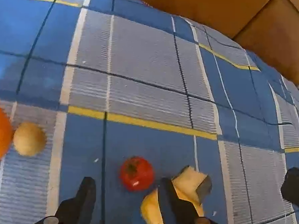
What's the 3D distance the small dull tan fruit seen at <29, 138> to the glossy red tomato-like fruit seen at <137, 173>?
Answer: 0.080 meters
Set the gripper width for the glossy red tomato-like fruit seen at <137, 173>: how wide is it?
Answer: 0.026 meters
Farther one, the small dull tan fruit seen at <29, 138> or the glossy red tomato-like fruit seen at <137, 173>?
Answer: the glossy red tomato-like fruit
